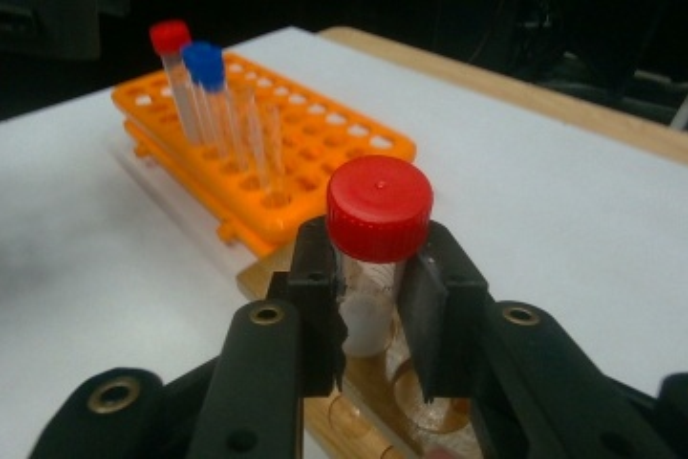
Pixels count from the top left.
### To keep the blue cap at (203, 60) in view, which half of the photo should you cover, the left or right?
Right.

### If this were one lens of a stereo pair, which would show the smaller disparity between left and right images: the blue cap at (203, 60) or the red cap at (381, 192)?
The blue cap.

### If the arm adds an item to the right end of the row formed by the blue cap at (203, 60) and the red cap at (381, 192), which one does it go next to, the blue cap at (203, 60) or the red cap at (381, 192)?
The red cap.

